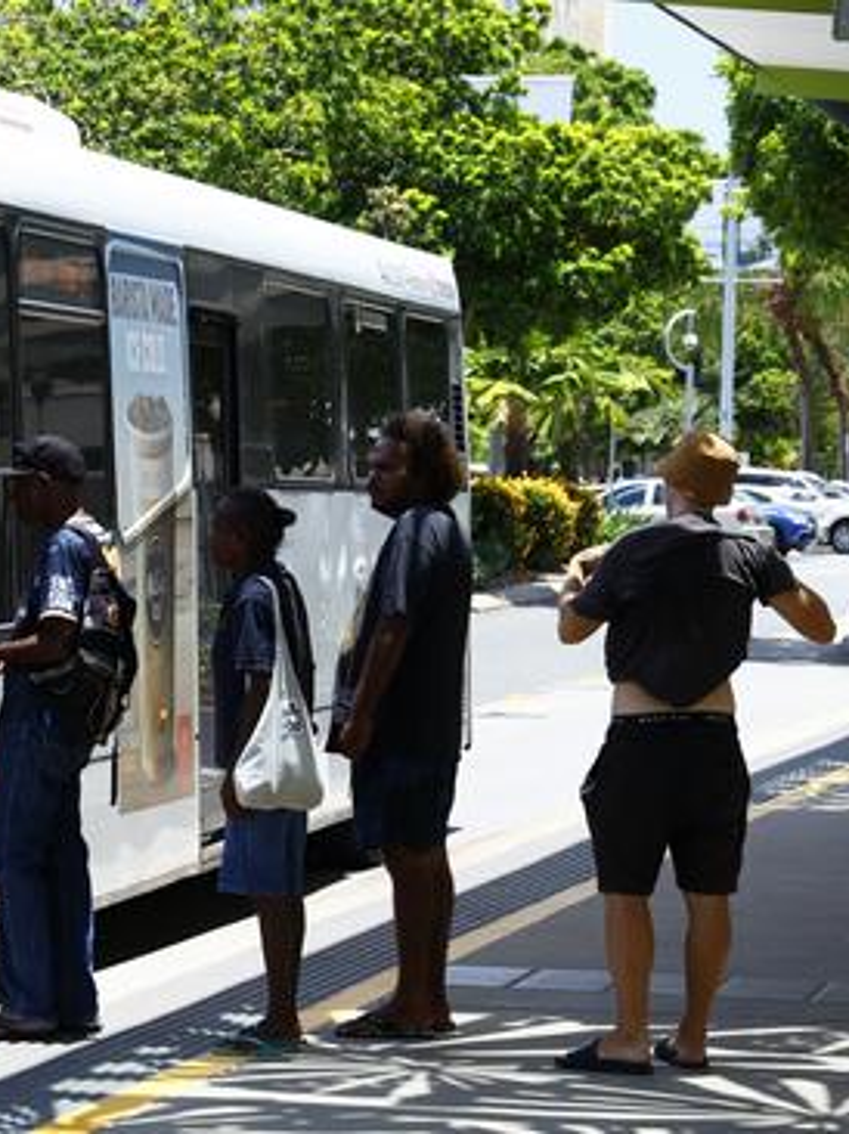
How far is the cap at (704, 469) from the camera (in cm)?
943.0
